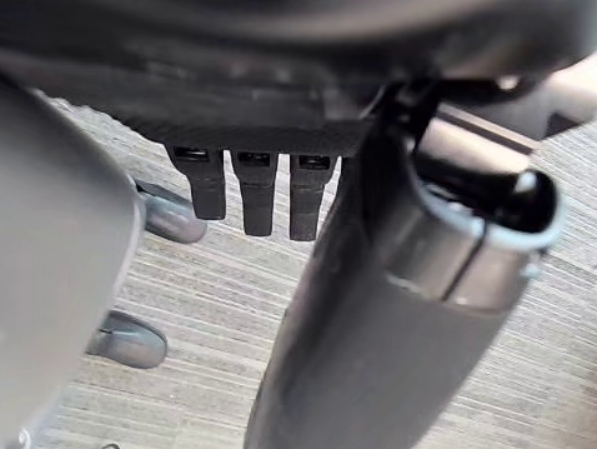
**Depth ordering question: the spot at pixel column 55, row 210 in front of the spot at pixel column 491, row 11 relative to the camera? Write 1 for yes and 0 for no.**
0

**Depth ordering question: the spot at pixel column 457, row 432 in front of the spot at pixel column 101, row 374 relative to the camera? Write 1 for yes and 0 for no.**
0

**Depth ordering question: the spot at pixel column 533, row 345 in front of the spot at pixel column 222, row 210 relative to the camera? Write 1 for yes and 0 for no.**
0

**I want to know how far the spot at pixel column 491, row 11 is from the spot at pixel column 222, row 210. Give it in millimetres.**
131

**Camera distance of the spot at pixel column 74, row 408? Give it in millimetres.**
593

